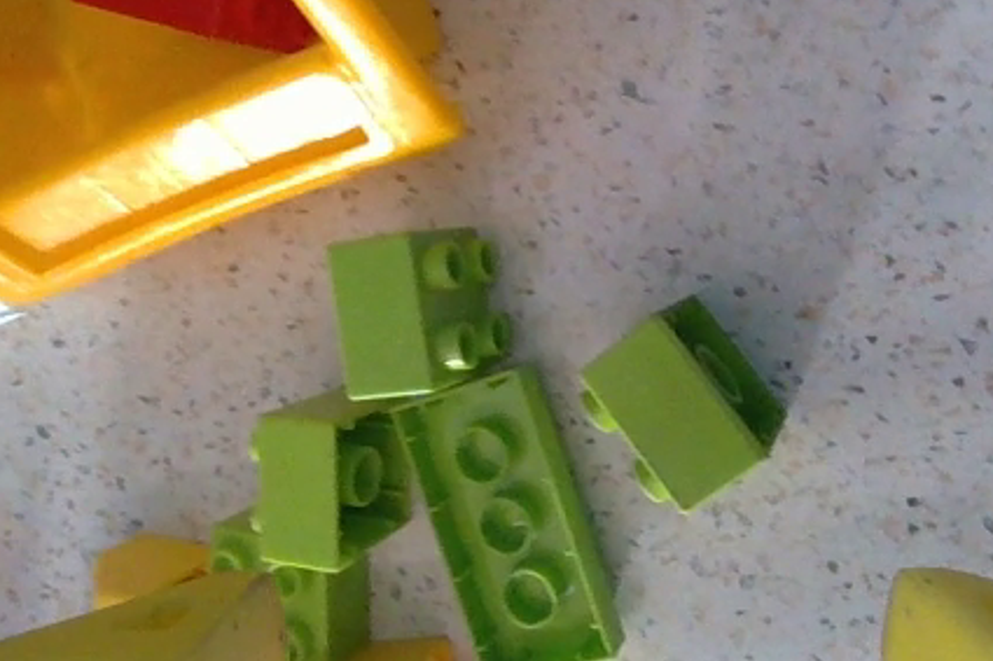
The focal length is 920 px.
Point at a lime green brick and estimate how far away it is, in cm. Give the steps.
Location: (676, 386)
Edges: (628, 336), (735, 477)
Size in the image = √((735 − 628)² + (477 − 336)²) = 177 px
True size ≈ 3.1 cm
Depth = focal length × true size ÷ size in the image = 920 × 3.1 ÷ 177 = 16.1 cm
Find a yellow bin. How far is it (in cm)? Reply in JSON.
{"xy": [38, 138], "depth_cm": 21.6}
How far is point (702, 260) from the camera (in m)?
0.188
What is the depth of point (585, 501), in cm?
20.1
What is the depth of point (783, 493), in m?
0.187
